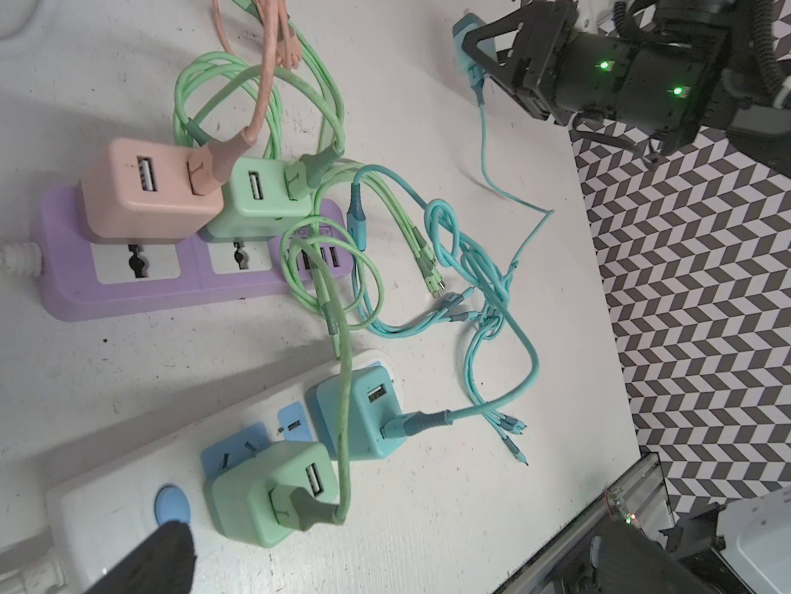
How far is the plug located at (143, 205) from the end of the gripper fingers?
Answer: around 137 mm
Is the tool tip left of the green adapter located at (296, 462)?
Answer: no
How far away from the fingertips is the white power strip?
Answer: around 135 mm
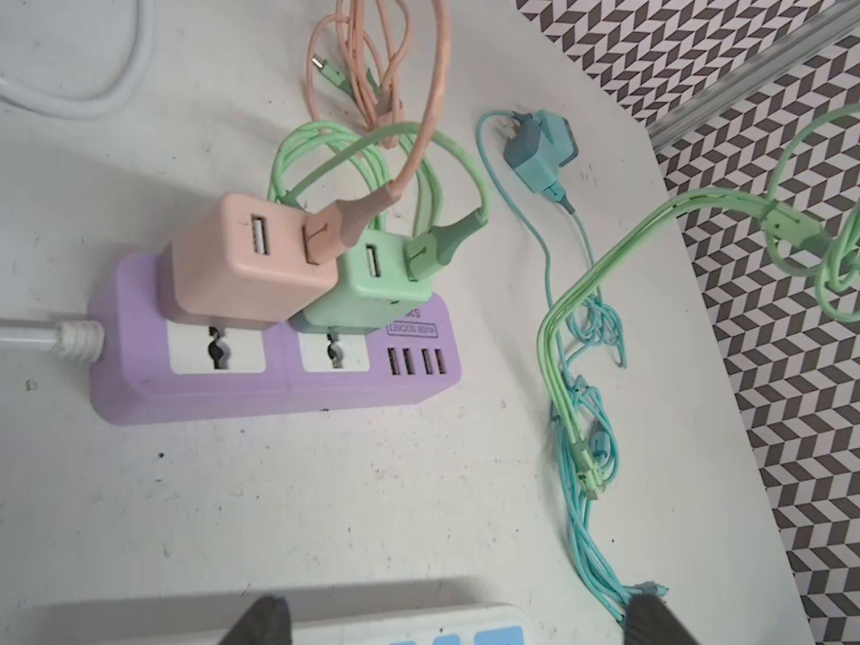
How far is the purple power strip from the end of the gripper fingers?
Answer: around 173 mm
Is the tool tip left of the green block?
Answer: no
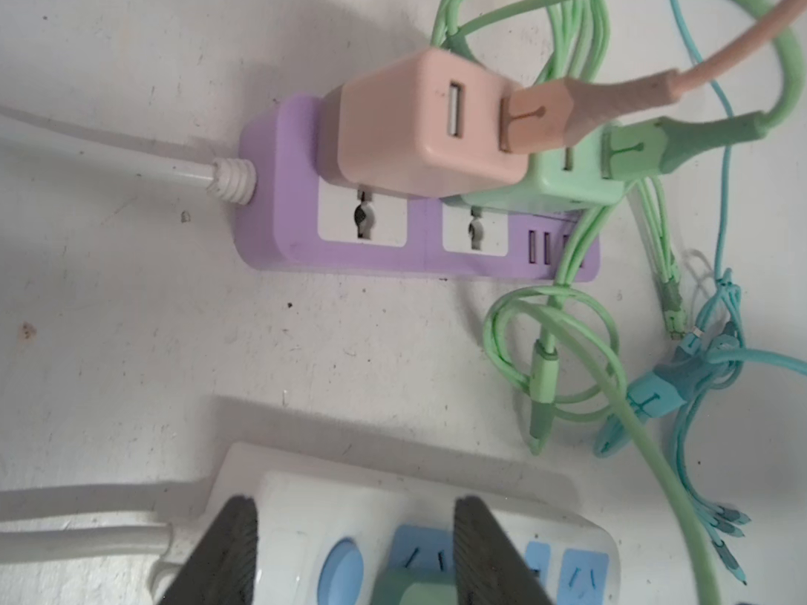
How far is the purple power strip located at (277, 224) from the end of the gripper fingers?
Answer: around 77 mm
